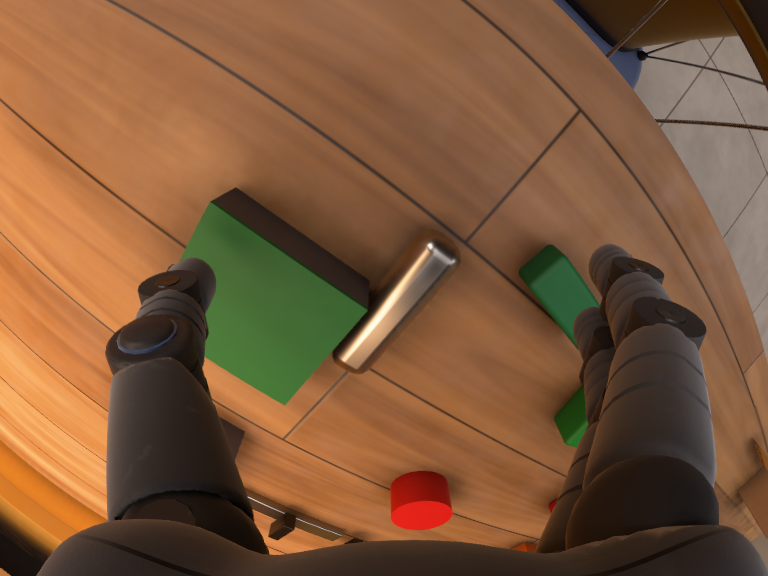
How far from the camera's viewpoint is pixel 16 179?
19.5 centimetres

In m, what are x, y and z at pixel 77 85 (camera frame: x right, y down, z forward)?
(-0.207, -0.137, 0.171)

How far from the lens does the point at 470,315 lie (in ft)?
0.810

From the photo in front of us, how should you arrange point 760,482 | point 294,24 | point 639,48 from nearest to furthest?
point 294,24 < point 760,482 < point 639,48

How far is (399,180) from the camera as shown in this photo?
209 mm

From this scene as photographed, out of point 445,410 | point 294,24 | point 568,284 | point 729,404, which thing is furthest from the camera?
point 729,404

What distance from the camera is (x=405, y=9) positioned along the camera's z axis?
166 millimetres

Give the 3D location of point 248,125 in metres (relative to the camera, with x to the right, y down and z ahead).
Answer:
(-0.077, -0.092, 0.193)

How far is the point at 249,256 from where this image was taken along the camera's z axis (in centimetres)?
18.7

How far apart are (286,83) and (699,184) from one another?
1503mm

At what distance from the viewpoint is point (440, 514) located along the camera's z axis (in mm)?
298

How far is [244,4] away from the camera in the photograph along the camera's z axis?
0.161 m

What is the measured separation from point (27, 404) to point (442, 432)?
0.487 meters

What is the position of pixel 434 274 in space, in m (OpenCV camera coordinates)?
(0.027, -0.007, 0.203)

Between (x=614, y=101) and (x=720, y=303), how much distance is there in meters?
0.214

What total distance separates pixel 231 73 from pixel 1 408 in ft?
1.796

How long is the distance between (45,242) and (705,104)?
1.685 m

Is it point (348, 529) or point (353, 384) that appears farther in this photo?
point (348, 529)

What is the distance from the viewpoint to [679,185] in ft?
0.670

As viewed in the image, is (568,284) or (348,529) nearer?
(568,284)

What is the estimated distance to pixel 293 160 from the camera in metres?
0.203

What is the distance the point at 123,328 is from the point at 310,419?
223mm
